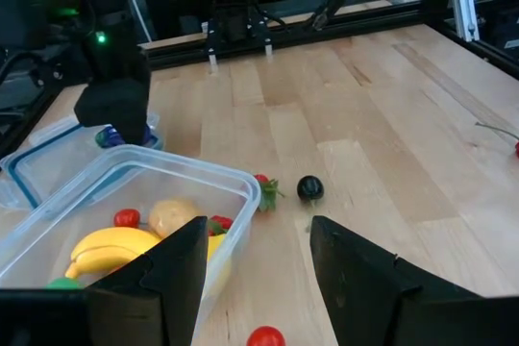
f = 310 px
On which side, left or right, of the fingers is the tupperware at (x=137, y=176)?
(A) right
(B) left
B
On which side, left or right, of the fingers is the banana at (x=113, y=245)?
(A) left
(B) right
A
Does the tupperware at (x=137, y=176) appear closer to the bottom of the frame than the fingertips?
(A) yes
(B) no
B
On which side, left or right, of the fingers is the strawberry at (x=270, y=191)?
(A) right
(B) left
A
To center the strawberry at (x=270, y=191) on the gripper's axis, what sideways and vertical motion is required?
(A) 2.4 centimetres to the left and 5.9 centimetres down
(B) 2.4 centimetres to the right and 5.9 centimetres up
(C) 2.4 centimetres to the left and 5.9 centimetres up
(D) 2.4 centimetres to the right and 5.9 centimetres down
D
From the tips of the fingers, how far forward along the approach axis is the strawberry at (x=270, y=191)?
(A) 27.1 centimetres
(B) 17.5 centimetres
B
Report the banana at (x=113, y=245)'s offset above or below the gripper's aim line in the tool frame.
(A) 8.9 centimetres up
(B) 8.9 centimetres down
B
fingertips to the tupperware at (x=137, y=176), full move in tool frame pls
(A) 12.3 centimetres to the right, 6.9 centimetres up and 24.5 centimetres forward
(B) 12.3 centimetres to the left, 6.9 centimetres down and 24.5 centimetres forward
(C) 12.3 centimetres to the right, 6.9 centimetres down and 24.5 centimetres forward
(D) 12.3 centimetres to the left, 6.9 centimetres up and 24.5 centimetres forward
B
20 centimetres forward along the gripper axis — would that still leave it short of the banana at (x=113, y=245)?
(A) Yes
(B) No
B
